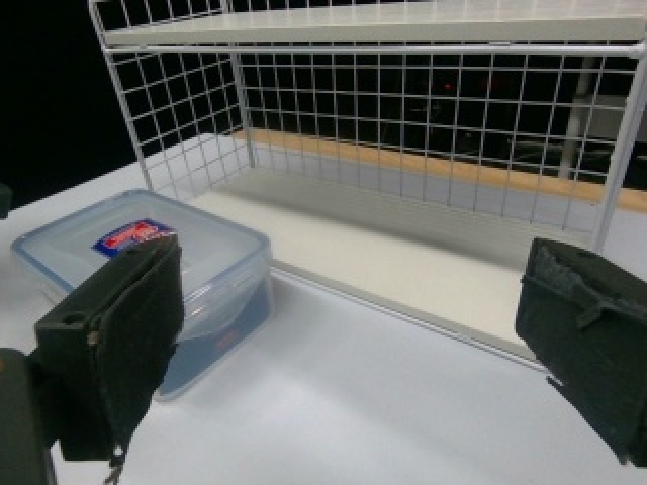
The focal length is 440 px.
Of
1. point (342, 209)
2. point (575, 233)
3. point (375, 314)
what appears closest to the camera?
point (375, 314)

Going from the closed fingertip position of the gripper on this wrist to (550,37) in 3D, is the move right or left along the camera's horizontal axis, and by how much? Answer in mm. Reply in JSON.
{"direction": "right", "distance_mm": 97}

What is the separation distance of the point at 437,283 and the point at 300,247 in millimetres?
127

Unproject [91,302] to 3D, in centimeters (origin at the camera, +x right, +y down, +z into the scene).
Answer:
(-3.6, 0.9, 6.8)

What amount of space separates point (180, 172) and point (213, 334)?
394 mm

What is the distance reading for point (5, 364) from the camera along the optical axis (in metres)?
0.060

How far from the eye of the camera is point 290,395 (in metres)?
0.279

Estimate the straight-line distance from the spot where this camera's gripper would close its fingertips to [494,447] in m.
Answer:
0.187

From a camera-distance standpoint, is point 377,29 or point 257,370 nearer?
point 377,29

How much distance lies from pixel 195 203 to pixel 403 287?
27.2cm

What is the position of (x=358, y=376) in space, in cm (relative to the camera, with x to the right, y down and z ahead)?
(2.3, 8.8, 28.8)

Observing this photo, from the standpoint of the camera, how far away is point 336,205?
0.463 metres

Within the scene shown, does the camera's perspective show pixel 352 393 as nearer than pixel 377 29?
No

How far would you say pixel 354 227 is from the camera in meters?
0.423

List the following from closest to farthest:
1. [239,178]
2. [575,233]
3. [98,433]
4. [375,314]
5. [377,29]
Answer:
[98,433] < [377,29] < [375,314] < [575,233] < [239,178]

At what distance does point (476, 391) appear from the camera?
0.893 feet

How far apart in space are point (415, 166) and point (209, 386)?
1.226ft

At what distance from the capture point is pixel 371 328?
0.325 m

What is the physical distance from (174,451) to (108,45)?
13.13 inches

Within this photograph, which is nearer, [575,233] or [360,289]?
[360,289]

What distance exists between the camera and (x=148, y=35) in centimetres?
33.9

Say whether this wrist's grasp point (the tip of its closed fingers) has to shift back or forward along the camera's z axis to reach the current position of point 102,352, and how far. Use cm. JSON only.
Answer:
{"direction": "back", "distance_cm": 4.9}

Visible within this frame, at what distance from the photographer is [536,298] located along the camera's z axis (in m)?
0.094

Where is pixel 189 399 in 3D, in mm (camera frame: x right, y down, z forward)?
(-87, 102, 281)

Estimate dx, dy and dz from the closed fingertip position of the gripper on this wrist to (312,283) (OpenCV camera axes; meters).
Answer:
(-0.014, 0.029, 0.262)

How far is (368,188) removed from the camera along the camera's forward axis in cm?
50.5

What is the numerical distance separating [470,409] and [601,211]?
0.138m
